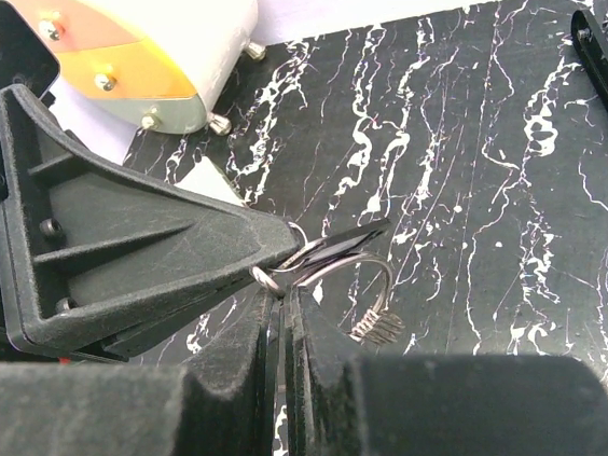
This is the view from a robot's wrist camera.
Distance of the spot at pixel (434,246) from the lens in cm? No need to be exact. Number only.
38
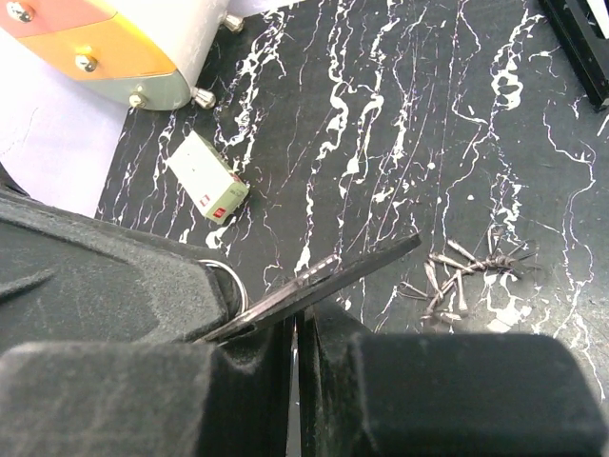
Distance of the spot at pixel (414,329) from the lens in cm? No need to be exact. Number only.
32
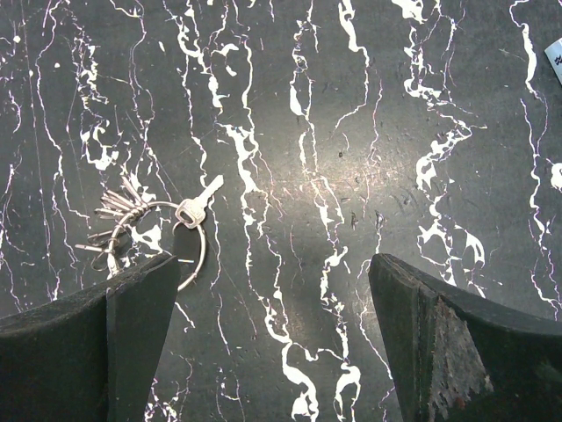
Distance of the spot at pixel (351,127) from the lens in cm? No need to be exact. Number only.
30
